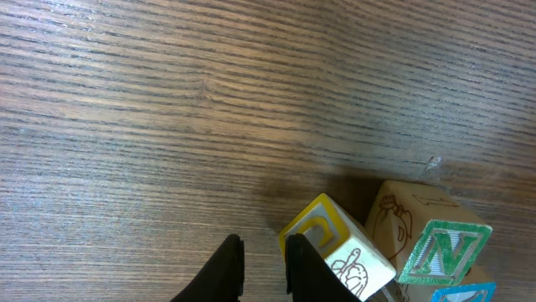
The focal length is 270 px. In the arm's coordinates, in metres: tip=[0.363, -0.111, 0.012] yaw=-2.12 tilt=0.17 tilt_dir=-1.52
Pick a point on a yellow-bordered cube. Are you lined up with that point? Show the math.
Yellow-bordered cube: at (322, 239)
Where the gripper would land: (258, 209)
Offset right in the image ≈ 0.022 m
Offset up in the image ≈ -0.002 m
Image right, in the arm's axes = (cos(yaw), sin(yaw)) = (cos(-2.12), sin(-2.12)) = (-0.522, -0.853)
Image up, in the arm's axes = (-sin(yaw), cos(yaw)) = (0.853, -0.522)
Move = offset right * image right + offset up * image up = 0.022 * (-0.522, -0.853) + (-0.002) * (0.853, -0.522) = (-0.013, -0.018) m
Target = tip + move = (0.363, -0.111) + (-0.013, -0.018) = (0.350, -0.129) m
Distance to move = sqrt((-0.013)^2 + (-0.018)^2) = 0.022 m
Lined up (within 0.02 m)? 0.022 >= 0.02, so no
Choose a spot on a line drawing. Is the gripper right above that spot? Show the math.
Line drawing: at (402, 213)
Where the gripper would land: (258, 209)
Offset right in the image ≈ 0.056 m
Offset up in the image ≈ 0.005 m
Image right, in the arm's axes = (cos(yaw), sin(yaw)) = (cos(-2.12), sin(-2.12)) = (-0.522, -0.853)
Image up, in the arm's axes = (-sin(yaw), cos(yaw)) = (0.853, -0.522)
Move = offset right * image right + offset up * image up = 0.056 * (-0.522, -0.853) + 0.005 * (0.853, -0.522) = (-0.025, -0.050) m
Target = tip + move = (0.363, -0.111) + (-0.025, -0.050) = (0.338, -0.161) m
Distance to move = sqrt((-0.025)^2 + (-0.050)^2) = 0.056 m
Lined up (within 0.02 m)? 0.056 >= 0.02, so no
